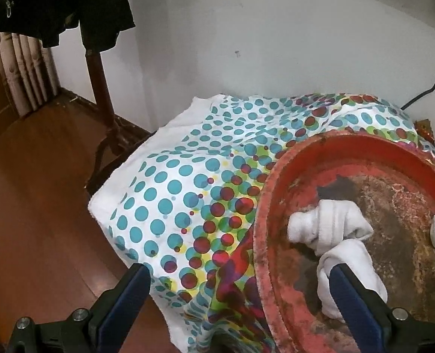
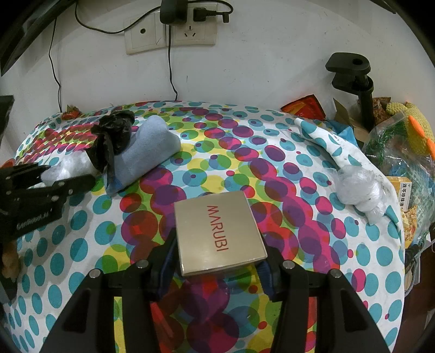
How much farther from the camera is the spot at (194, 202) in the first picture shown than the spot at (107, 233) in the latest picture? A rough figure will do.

24cm

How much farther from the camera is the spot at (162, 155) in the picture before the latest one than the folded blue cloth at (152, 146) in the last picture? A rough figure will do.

28cm

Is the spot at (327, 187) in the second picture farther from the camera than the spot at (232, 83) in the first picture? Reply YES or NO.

NO

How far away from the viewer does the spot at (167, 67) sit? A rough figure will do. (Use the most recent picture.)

24cm

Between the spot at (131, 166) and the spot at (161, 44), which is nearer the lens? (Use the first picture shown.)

the spot at (131, 166)

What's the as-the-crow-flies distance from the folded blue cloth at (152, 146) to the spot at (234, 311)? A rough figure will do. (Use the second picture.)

16cm

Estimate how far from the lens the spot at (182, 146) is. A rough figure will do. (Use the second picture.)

20cm

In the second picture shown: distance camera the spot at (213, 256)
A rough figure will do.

8cm

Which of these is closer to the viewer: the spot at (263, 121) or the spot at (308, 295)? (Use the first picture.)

the spot at (308, 295)

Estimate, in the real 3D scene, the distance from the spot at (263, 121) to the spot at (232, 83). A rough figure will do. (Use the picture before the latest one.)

20cm

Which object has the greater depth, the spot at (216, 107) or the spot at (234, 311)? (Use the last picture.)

the spot at (216, 107)

